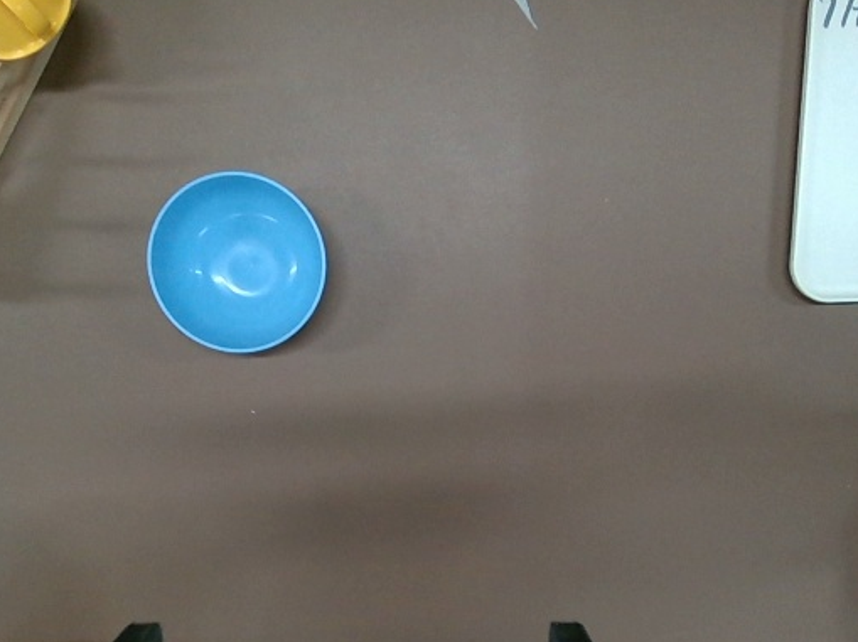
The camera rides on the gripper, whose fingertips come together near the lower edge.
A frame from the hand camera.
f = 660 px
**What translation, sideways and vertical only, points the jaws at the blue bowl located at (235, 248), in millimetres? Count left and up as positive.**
(125, 145)

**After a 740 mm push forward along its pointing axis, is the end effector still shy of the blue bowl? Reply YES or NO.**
NO.

